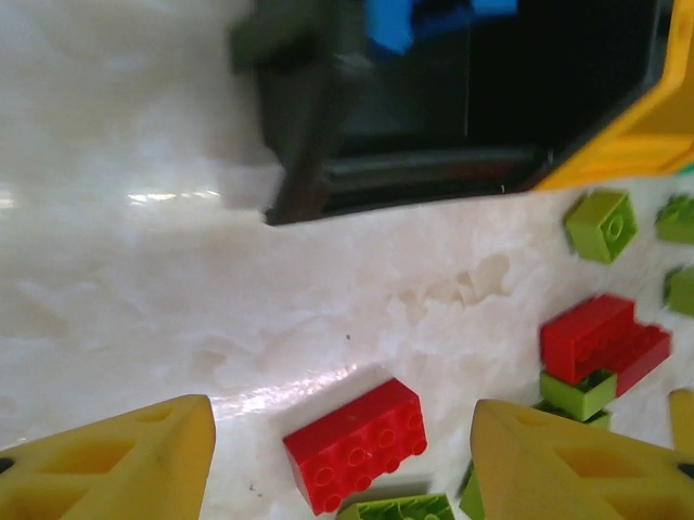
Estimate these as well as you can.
Question: Tallying items from right to left across the image, does the lime brick at (601, 224) get tallied before the red lego at (360, 443)?
Answer: Yes.

Question: If the robot kept only the left half of the image, would the lime brick at (601, 224) still be visible?
Answer: No.

